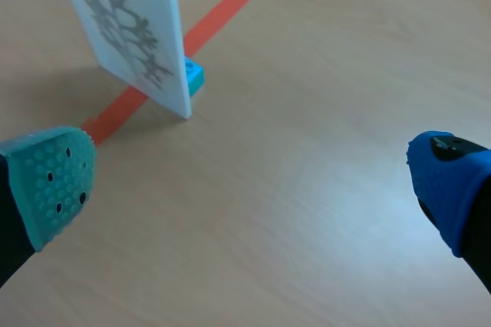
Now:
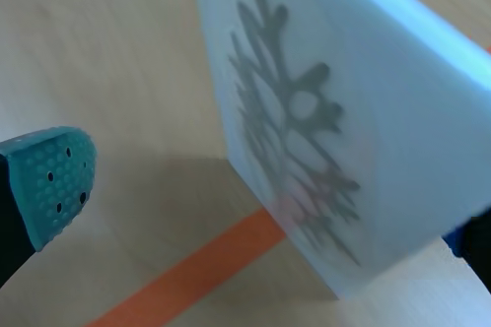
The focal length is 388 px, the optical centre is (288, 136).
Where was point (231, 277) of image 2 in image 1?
[118, 127]
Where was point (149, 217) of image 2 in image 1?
[55, 109]
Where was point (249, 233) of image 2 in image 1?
[124, 102]
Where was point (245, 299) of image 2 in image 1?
[129, 136]
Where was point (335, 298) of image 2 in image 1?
[184, 120]
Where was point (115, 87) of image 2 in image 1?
[0, 38]
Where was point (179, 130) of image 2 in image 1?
[60, 56]
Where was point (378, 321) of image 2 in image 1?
[208, 127]
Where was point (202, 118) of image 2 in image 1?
[74, 45]
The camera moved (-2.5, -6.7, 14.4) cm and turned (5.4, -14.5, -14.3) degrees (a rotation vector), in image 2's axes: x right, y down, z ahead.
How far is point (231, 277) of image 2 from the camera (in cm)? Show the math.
In image 1: (118, 127)
Lens distortion: small
Corrected for the turn = (118, 127) rotated by (-5.4, 14.5, 14.3) degrees = (227, 136)
Shift in y = 136 - 277 = -141 px
Pixels from centre = 136 - 136 = 0 px
Depth = (focal length · move down - pixels from centre · move ahead) / shift = (388 · (-6.7) - 0 · 14.4) / (-141) = (-2599.6 - 0) / (-141) = -2599.6 / (-141) = 18.4 cm
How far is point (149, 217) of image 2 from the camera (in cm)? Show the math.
In image 1: (55, 109)
Lens distortion: small
Corrected for the turn = (55, 109) rotated by (-5.4, 14.5, 14.3) degrees = (181, 107)
Shift in y = 107 - 217 = -110 px
Pixels from centre = 107 - 136 = -29 px
Depth = (focal length · move down - pixels from centre · move ahead) / shift = (388 · (-6.7) - (-29) · 14.4) / (-110) = (-2599.6 - (-417.6)) / (-110) = -2182 / (-110) = 19.8 cm
